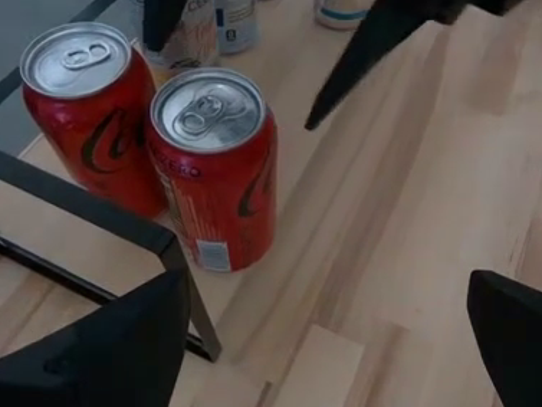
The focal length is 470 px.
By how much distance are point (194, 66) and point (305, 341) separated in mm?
212

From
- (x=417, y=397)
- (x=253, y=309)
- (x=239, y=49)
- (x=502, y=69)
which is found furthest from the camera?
(x=502, y=69)

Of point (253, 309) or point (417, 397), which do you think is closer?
point (417, 397)

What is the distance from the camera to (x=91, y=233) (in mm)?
326

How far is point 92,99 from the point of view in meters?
0.231

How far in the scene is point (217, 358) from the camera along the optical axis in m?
0.326

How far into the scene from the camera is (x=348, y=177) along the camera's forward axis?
40.7 cm

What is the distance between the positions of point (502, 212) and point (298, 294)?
19.2 centimetres

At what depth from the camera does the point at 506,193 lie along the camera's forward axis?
398mm

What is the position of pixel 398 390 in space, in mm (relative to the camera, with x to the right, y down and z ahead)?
(89, 129, 313)

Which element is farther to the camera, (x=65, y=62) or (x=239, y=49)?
(x=239, y=49)

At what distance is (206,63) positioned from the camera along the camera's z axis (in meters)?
0.343

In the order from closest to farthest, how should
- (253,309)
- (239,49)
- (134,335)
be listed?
(134,335) → (253,309) → (239,49)

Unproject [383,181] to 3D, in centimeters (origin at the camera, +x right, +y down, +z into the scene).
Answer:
(9.9, -1.9, 40.5)

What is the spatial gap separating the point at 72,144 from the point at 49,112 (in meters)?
0.020

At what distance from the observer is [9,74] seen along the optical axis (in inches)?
66.68

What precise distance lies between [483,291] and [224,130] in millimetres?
144

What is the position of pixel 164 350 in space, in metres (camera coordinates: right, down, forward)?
(-0.019, 0.026, 0.084)

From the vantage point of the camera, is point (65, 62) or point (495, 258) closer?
point (65, 62)

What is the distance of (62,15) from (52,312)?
1865mm

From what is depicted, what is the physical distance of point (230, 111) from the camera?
22.2 cm

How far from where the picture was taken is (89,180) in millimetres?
276

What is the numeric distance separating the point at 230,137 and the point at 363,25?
0.076 metres
